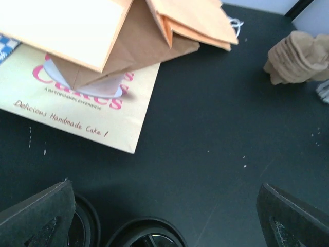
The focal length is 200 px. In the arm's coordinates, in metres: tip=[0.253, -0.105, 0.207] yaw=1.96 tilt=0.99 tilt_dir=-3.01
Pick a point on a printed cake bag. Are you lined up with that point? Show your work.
Printed cake bag: pixel (87, 110)
Going straight down, the gripper lands at: (110, 219)
Error right in the picture ~ -0.054 m
Error up in the picture ~ 0.139 m
Picture right, in the arm's axes = (cos(yaw), sin(yaw)) = (cos(1.96), sin(1.96)) = (-0.379, 0.925)
Picture up, in the arm's axes = (-sin(yaw), cos(yaw)) = (-0.925, -0.379)
Move = error right * picture right + error up * picture up = -0.054 * (-0.379, 0.925) + 0.139 * (-0.925, -0.379) = (-0.108, -0.103) m
Target = tip + move = (0.253, -0.105) + (-0.108, -0.103) = (0.145, -0.208) m
Distance to move = sqrt((-0.108)**2 + (-0.103)**2) = 0.149 m
Lined up (within 0.02 m)? 0.149 >= 0.02, so no
